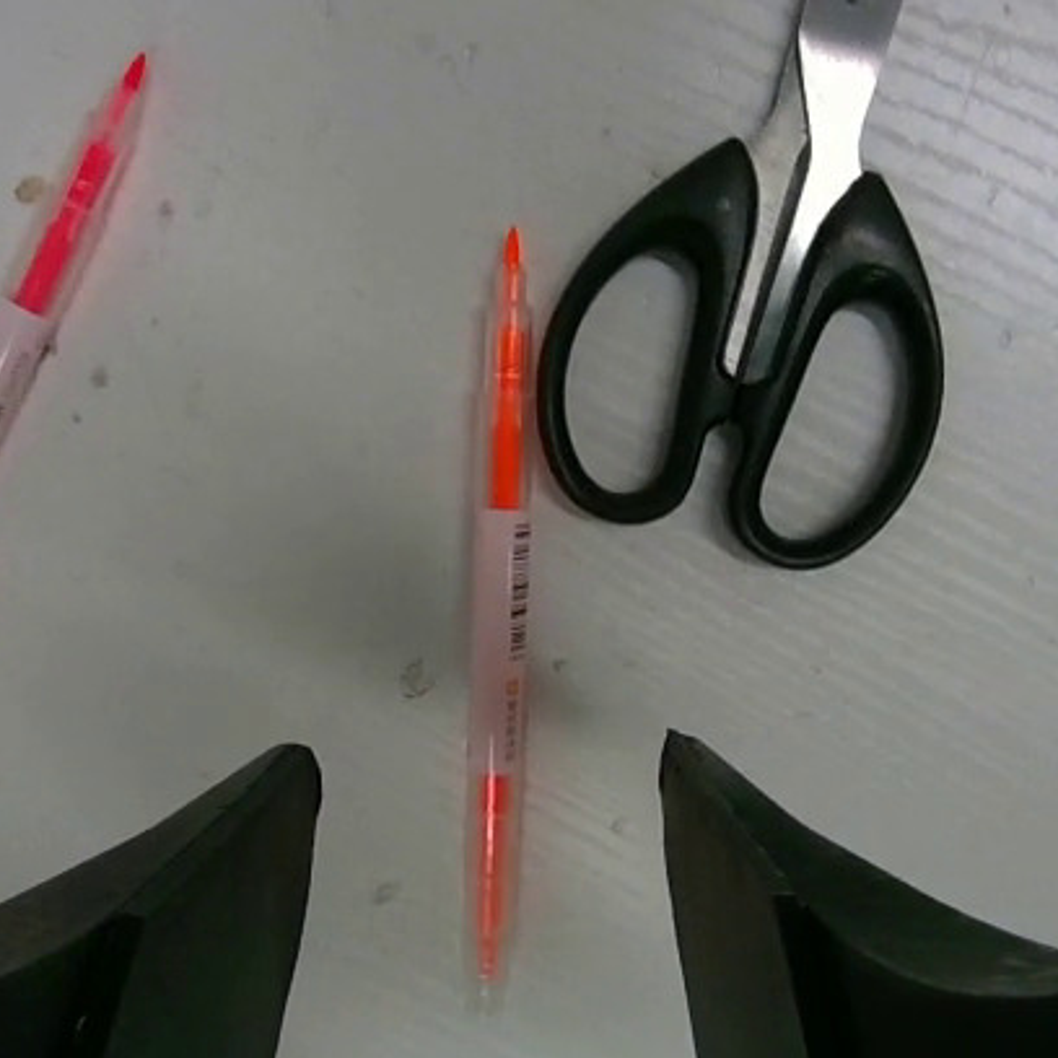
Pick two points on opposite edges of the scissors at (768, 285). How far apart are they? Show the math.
True size ≈ 5.6 cm
Edge pixels: (566, 285), (929, 285)
Size in pixels = 929 - 566 = 363 px
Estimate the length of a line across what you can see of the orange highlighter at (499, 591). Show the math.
True size ≈ 14.7 cm
Edge pixels: (487, 1007), (510, 232)
Size in pixels = √((510 - 487)² + (1007 - 232)²) = 775 px
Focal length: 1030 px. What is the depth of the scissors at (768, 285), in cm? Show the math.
Depth = focal length × true size / size in pixels = 1030 × 5.6 / 363 = 15.9 cm
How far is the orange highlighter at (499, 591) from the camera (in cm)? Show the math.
Depth = focal length × true size / size in pixels = 1030 × 14.7 / 775 = 19.5 cm
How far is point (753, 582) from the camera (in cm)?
17.9
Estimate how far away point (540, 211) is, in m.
0.17
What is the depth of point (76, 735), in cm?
20.1
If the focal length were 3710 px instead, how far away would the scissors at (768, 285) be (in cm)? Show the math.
Depth = focal length × true size / size in pixels = 3710 × 5.6 / 363 = 57.2 cm
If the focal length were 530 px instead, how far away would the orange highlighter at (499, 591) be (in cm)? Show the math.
Depth = focal length × true size / size in pixels = 530 × 14.7 / 775 = 10.1 cm
